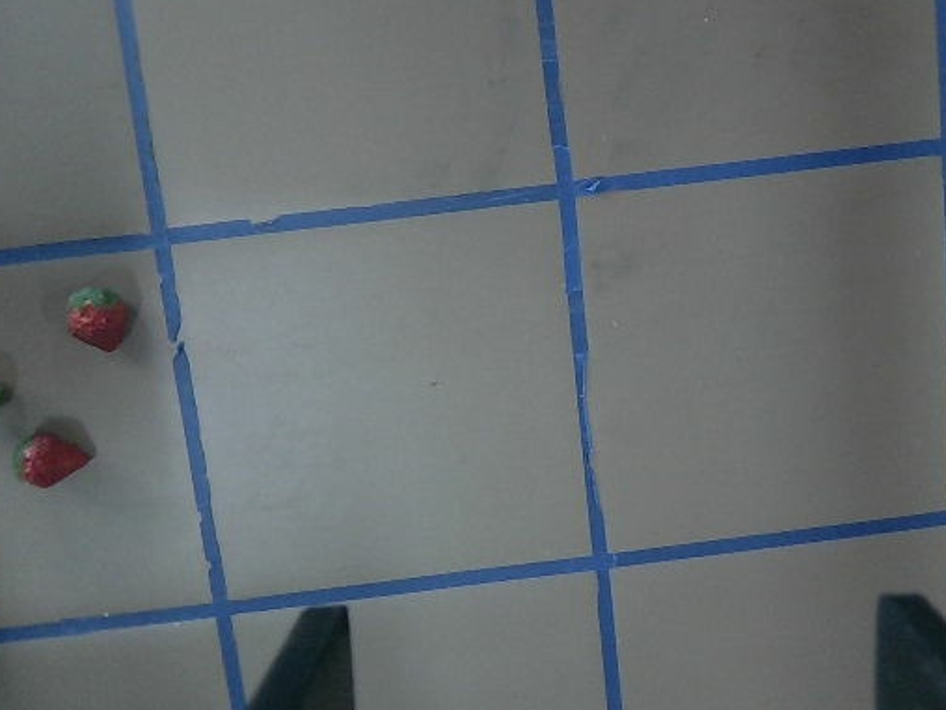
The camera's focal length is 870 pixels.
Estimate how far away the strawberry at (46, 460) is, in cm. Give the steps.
Physical size ≈ 3.1 cm
Opposite edges: (20, 447), (70, 472)
Size in the image = √((70 - 20)² + (472 - 447)²) = 56 px
Depth = focal length × physical size / size in the image = 870 × 3.1 / 56 = 48.2 cm
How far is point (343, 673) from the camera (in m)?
0.142
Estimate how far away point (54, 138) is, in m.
0.502
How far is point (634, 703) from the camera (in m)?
0.573
